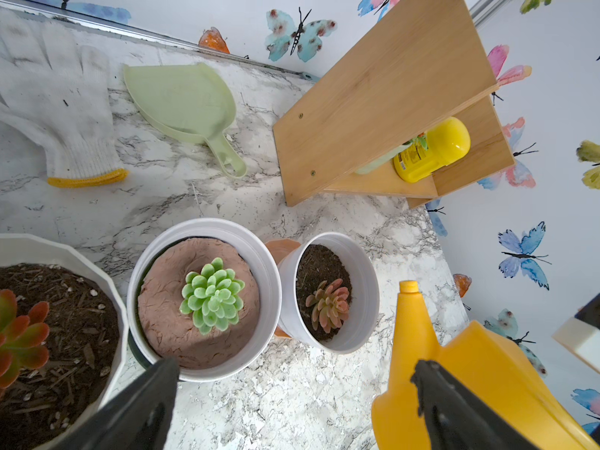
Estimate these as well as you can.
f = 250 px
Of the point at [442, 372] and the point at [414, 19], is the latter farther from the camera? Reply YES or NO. YES
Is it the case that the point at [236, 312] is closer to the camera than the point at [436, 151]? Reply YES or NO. YES
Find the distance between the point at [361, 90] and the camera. Approximately 13.3 inches
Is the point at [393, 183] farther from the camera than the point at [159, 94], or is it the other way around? The point at [393, 183]
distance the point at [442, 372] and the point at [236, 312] Approximately 7.3 inches
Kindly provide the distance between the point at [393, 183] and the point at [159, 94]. Approximately 16.9 inches
